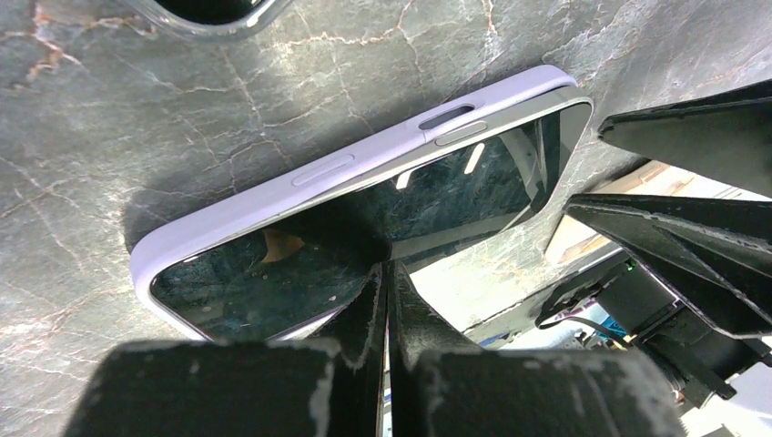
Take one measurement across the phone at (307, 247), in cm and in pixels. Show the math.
Actual size ≈ 14.8 cm
Endpoints: (157, 313), (584, 128)
Size in pixels = √((584 − 157)² + (313 − 128)²) = 465 px
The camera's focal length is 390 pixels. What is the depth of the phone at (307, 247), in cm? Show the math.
Distance = focal length × actual size / size in pixels = 390 × 14.8 / 465 = 12.4 cm
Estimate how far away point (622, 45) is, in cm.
14.8
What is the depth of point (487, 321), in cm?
35.2
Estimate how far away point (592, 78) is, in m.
0.155
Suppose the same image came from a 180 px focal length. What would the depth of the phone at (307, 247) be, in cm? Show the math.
Distance = focal length × actual size / size in pixels = 180 × 14.8 / 465 = 5.7 cm
